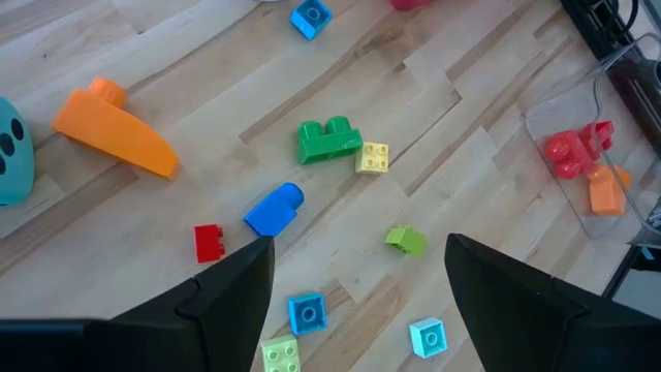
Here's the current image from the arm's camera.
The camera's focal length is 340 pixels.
If the green brick at (405,238) were slid right in the camera's view with the gripper held still, would the two get closer?
Answer: no
If the camera photo were rotated 360 degrees, which side of the blue brick at (308,320) would the teal die at (17,150) appear on: left or right?
Answer: left
If this photo were flipped upside down, would the green brick at (405,238) appear above the teal die at (17,150)?
Answer: yes
If the photo is revealed on screen with an upward wipe, which of the teal die at (17,150) or the blue brick at (308,320) shows up first?
Answer: the blue brick
Would telling the robot to swing its gripper rightward in the camera frame send it toward it or away from it, with respect to the teal die at (17,150)?
Answer: away from it
